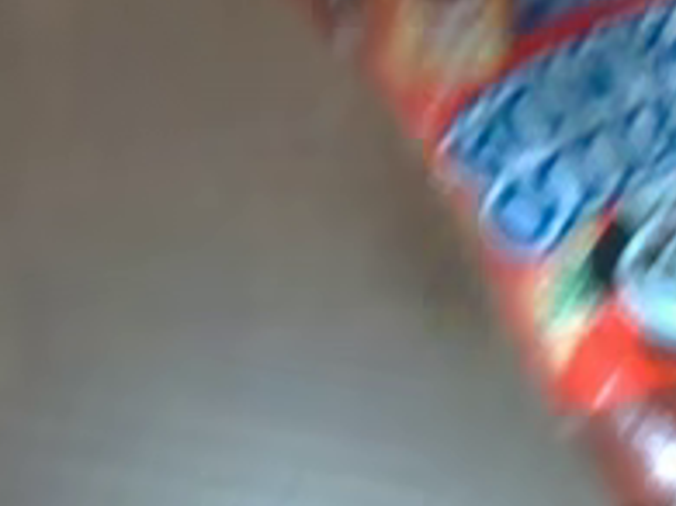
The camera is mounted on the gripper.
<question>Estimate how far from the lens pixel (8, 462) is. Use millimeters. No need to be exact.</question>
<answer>About 252 millimetres.</answer>
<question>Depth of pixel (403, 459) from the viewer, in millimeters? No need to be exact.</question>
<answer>242 millimetres.</answer>
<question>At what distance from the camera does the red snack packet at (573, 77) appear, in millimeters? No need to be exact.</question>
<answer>Roughly 191 millimetres from the viewpoint.</answer>
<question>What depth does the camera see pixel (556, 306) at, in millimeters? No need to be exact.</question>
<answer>Maybe 190 millimetres.</answer>
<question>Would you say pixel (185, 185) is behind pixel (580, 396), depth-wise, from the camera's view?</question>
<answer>yes</answer>
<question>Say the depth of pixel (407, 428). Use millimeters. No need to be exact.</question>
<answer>Roughly 242 millimetres.</answer>
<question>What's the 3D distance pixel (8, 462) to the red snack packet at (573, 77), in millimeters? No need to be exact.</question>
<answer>That's roughly 141 millimetres.</answer>
